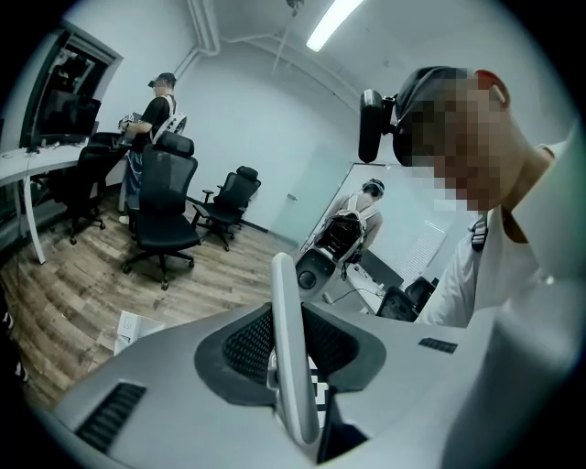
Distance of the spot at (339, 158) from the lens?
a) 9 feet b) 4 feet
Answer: a
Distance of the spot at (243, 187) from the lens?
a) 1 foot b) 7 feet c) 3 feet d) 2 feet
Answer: b
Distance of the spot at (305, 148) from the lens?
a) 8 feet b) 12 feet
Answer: a
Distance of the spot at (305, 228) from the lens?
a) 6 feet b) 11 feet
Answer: b
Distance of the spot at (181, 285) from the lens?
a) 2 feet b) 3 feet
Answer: b
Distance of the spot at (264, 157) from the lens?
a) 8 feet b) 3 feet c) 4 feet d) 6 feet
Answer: a
